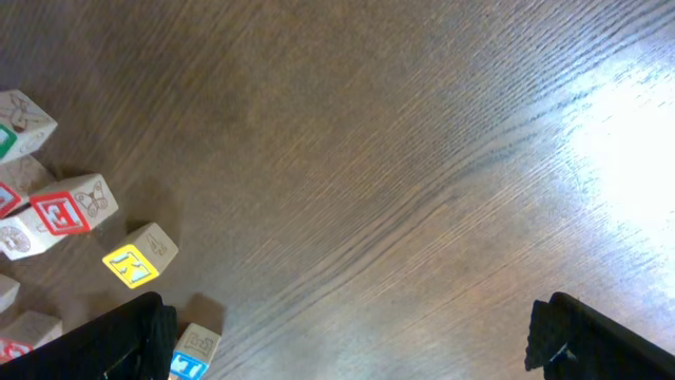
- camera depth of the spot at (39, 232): 0.232 m
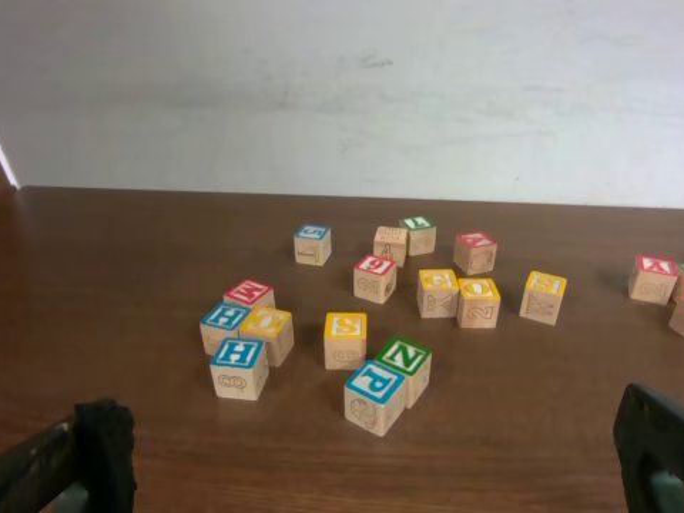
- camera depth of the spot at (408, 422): 0.300 m
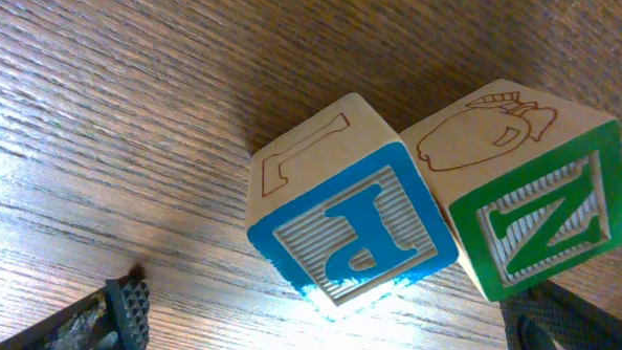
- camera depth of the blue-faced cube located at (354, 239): 0.060 m
